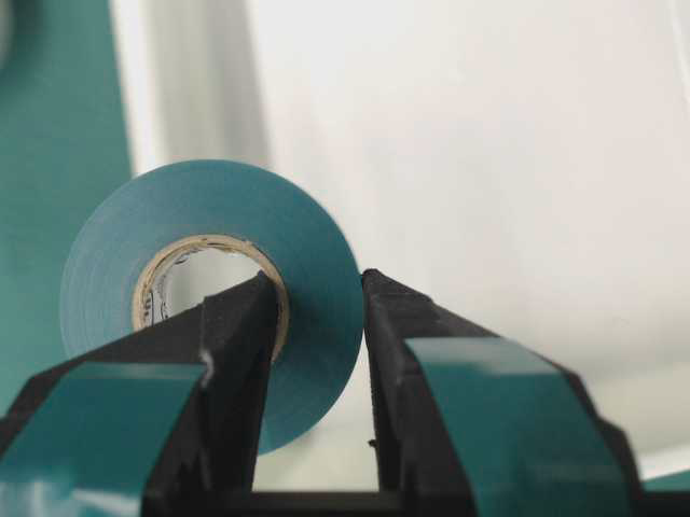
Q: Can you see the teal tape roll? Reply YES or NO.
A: YES.
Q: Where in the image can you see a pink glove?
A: Not in this picture.
